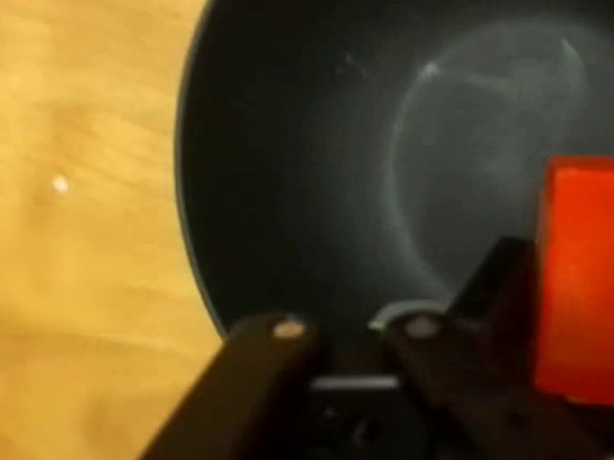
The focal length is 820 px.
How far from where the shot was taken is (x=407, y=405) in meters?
0.114

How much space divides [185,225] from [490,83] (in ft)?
0.336

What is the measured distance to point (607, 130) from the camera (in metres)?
0.235

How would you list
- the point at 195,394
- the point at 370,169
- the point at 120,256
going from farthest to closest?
the point at 120,256
the point at 370,169
the point at 195,394

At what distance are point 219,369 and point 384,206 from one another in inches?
5.85

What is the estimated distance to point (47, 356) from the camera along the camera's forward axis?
1.020 feet

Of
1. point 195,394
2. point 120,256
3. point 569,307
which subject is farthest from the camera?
point 120,256

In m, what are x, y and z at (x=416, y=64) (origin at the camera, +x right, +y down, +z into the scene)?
(0.034, -0.052, 0.253)

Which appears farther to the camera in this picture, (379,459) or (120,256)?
(120,256)

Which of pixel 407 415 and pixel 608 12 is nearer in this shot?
pixel 407 415

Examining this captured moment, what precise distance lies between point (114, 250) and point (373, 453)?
19.8 centimetres

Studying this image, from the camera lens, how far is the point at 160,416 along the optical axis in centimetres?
29.6

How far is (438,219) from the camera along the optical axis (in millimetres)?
254

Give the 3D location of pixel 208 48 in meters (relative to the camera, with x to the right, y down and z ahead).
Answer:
(-0.023, -0.045, 0.211)

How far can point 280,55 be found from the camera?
0.232m

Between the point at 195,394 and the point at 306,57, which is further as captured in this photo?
the point at 306,57

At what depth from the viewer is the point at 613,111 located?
9.21 inches

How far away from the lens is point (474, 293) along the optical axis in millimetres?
137

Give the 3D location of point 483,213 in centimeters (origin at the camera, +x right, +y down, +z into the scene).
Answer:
(5.4, -0.5, 24.9)

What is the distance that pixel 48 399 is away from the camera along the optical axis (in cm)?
31.1

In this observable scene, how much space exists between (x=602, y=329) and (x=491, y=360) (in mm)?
31

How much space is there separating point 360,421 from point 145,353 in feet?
0.631

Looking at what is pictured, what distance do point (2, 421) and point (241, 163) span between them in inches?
5.98
